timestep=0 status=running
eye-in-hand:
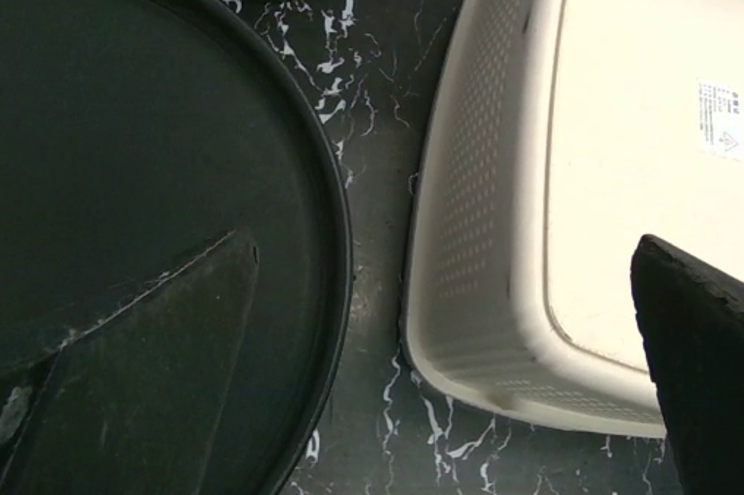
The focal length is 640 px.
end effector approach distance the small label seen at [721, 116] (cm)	15
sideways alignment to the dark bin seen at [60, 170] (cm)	left 13
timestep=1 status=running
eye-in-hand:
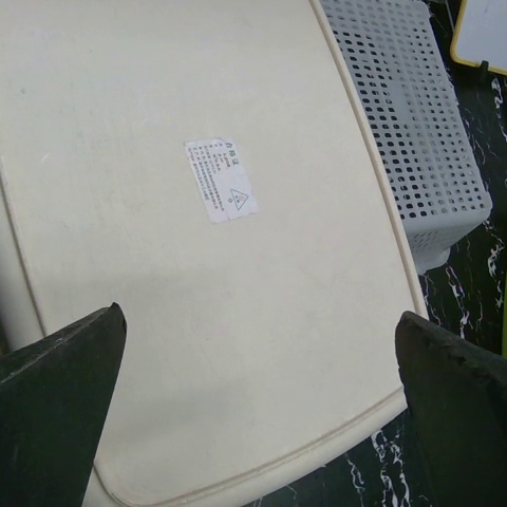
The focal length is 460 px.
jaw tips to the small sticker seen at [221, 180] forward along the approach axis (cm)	11
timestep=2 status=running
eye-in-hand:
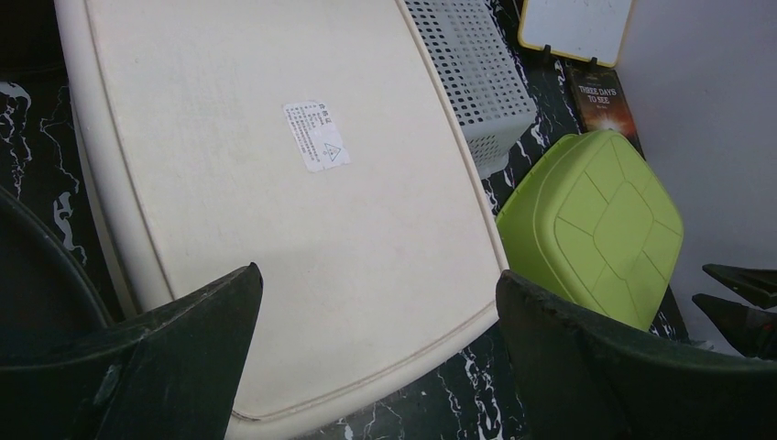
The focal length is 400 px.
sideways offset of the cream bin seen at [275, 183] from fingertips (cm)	left 6
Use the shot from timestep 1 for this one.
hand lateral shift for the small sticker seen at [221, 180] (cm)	left 2
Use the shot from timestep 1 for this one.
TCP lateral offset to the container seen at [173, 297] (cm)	left 4
